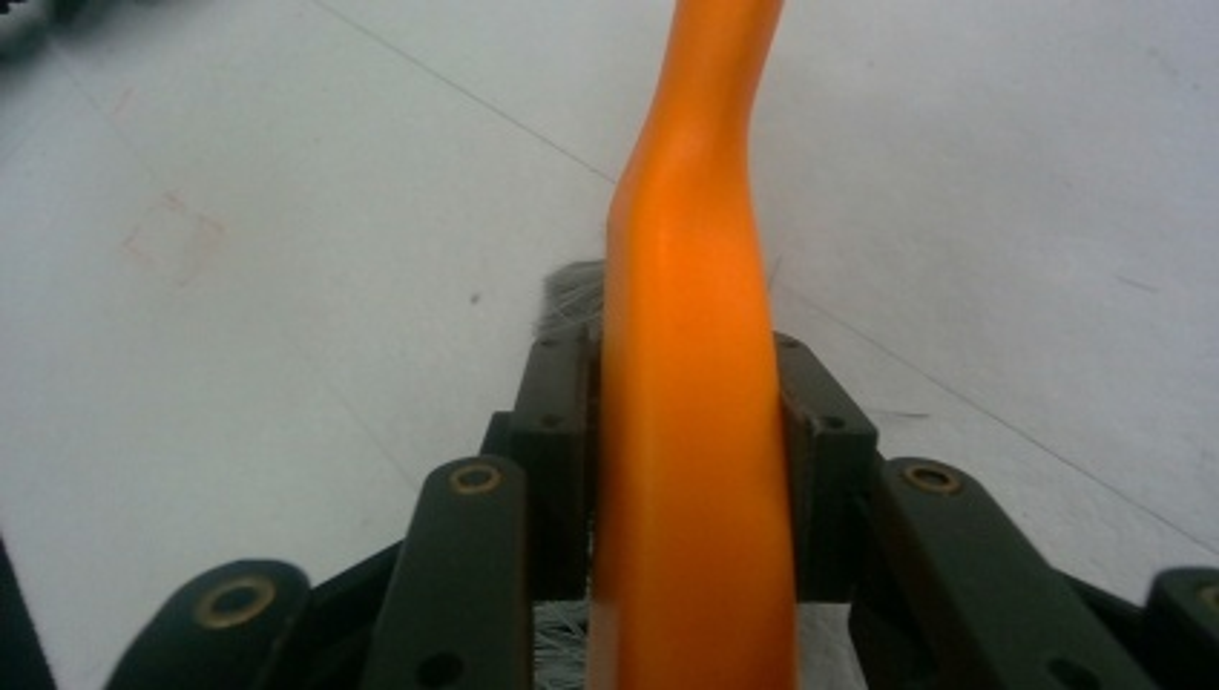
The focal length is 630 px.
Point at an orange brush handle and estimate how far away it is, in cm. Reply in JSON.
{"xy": [691, 576], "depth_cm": 7.3}
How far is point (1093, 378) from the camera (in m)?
0.12
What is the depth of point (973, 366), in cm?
12.5
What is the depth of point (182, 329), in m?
0.20
